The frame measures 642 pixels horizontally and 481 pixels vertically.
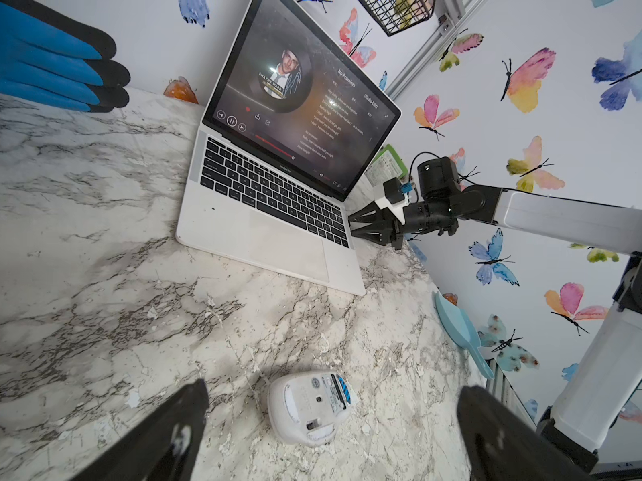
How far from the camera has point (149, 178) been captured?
0.329 meters

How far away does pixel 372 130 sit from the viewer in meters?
0.516

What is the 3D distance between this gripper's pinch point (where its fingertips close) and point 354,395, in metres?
0.295

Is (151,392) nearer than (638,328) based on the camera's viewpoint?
Yes

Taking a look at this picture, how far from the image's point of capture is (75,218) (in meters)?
0.258

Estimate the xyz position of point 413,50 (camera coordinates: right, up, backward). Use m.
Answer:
(0.233, 0.446, -0.674)

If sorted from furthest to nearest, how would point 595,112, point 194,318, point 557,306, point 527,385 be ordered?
point 527,385 > point 557,306 > point 595,112 > point 194,318

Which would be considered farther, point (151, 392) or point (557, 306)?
point (557, 306)

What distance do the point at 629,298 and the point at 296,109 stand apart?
52.5 cm

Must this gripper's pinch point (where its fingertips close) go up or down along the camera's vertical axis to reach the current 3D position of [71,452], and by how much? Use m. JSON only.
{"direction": "down", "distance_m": 0.078}

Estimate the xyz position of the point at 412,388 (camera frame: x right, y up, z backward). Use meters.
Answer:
(0.151, -0.229, -0.436)

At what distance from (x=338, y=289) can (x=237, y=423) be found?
234mm

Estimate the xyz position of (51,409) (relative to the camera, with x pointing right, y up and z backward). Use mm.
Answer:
(-180, -106, -186)

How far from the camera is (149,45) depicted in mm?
380

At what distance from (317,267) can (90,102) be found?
1.089 ft

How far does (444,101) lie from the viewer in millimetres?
698

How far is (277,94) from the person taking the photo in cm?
42.7

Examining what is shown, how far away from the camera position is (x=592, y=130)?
535 mm

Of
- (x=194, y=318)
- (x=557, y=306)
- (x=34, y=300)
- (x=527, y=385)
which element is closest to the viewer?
(x=34, y=300)

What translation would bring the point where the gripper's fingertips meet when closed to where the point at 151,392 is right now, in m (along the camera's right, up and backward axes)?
(-0.140, -0.063, -0.127)

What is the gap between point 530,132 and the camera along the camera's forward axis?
1.961ft

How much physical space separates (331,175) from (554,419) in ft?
1.683

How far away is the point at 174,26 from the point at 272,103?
0.150 m

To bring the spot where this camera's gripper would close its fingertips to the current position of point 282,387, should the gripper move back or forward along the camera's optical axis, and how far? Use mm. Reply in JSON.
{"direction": "forward", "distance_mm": 166}

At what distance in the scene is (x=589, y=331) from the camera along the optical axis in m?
0.590

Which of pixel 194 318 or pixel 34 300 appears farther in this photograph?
pixel 194 318

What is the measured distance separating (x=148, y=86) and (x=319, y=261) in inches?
14.00
